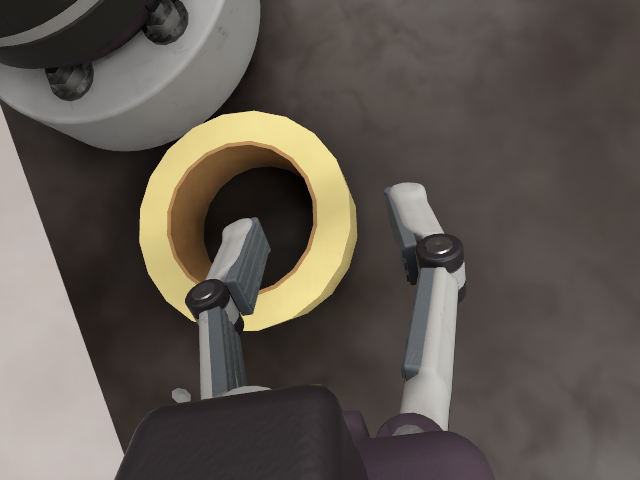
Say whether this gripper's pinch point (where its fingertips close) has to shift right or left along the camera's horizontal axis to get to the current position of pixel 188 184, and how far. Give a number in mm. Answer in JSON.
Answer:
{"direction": "left", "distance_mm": 72}

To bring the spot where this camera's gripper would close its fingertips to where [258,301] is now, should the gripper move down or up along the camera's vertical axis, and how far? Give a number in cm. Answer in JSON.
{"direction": "down", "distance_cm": 2.9}

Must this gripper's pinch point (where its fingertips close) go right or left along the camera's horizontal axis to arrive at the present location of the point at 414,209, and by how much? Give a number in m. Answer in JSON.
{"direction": "right", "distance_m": 0.027}

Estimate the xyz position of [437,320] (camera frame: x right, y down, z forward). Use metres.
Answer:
(0.025, 0.017, 0.081)

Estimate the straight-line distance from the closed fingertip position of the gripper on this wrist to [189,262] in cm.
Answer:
10.2

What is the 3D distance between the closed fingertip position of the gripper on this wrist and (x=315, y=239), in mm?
54

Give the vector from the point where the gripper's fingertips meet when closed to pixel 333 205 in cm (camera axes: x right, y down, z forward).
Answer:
(0.5, -1.7, 5.4)

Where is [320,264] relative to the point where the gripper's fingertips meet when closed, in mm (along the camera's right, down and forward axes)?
(-1, 11, 52)

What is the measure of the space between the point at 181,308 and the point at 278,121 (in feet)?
0.347

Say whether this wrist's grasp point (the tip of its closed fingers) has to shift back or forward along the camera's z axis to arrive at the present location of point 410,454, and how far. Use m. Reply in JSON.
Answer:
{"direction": "back", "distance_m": 0.078}

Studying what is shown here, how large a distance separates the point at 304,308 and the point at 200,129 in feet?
0.354

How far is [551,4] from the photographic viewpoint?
0.211m

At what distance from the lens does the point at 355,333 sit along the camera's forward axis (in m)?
0.210

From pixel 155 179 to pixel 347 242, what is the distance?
0.352 ft

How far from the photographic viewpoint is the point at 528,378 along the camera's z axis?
192 millimetres

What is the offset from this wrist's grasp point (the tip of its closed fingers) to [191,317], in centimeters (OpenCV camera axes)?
(-6.5, 3.8, 6.0)

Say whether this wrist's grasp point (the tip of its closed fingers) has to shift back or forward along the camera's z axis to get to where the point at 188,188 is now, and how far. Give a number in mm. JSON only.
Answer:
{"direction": "forward", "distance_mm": 78}

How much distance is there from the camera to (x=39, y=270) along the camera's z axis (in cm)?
123.9

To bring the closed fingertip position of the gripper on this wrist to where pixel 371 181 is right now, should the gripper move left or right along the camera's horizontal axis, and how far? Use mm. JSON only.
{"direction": "right", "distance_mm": 28}

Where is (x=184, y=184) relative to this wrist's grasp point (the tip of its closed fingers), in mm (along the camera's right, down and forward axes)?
(-73, -30, 73)
